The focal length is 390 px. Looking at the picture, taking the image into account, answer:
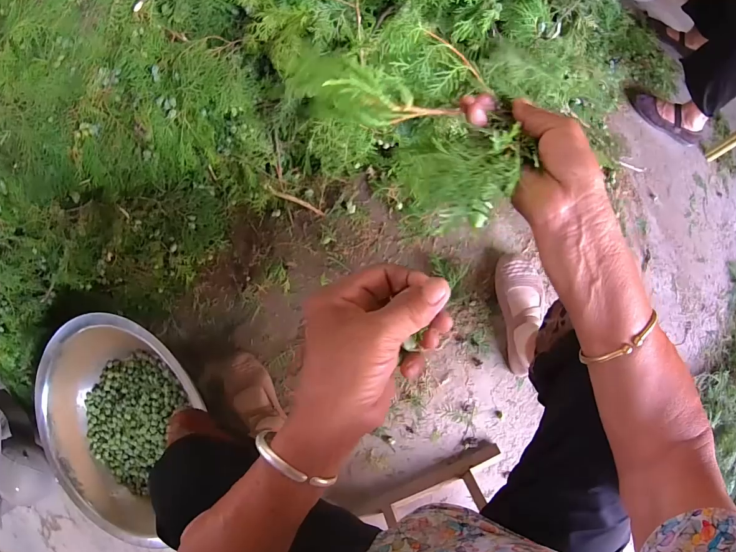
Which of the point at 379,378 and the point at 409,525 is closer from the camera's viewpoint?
the point at 379,378

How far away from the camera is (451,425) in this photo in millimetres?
681

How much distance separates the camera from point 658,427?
7.74 inches

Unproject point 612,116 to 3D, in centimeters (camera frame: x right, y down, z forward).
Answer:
(62.0, -39.1, 76.0)

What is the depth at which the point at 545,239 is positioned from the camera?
226mm

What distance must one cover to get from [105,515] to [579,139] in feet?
3.101

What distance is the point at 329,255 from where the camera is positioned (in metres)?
0.730

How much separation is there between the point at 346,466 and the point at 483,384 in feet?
0.996

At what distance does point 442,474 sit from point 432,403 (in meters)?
0.146

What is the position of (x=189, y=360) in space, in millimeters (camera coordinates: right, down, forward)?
(-368, 179, 720)

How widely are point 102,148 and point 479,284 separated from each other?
739mm

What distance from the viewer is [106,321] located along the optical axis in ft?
1.843

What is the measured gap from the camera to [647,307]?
0.211m

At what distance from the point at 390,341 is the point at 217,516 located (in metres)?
0.176

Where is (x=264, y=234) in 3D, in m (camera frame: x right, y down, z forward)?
(-0.207, -0.082, 0.747)

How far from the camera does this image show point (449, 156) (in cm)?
22.0

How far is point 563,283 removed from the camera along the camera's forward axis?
8.98 inches

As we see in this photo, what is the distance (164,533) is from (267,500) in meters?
0.142

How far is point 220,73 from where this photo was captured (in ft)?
1.812
